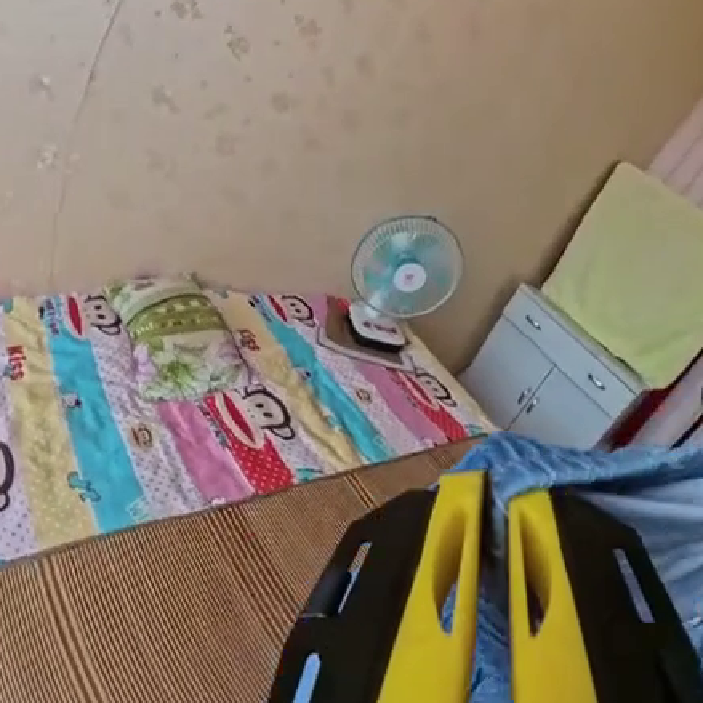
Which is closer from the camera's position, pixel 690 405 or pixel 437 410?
pixel 437 410

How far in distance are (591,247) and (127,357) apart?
2.491 meters

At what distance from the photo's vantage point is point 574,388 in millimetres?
2357

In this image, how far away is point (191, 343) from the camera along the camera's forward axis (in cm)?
137.0

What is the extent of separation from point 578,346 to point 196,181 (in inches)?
80.82

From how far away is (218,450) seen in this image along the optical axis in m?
1.150

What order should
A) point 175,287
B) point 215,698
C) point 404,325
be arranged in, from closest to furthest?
point 215,698
point 175,287
point 404,325

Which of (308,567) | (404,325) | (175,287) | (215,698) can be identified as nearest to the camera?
(215,698)

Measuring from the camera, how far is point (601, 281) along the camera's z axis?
2451 mm

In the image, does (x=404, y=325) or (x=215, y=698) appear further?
(x=404, y=325)

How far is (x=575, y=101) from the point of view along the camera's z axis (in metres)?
1.969

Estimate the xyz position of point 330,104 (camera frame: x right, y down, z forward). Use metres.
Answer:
(-0.116, -0.849, 1.509)

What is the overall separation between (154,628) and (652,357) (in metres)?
2.615

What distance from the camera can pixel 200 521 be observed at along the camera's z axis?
949 mm

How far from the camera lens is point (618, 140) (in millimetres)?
2300

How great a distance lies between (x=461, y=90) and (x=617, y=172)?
1.375 metres

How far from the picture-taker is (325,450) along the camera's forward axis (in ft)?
4.213

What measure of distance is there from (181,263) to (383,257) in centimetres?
71.9

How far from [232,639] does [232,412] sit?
648mm

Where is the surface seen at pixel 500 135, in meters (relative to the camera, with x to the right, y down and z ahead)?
(0.602, -1.022, 1.934)

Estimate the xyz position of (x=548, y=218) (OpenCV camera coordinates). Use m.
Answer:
(1.093, -0.835, 2.487)

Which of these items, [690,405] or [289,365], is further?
[690,405]

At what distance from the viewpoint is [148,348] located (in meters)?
1.316
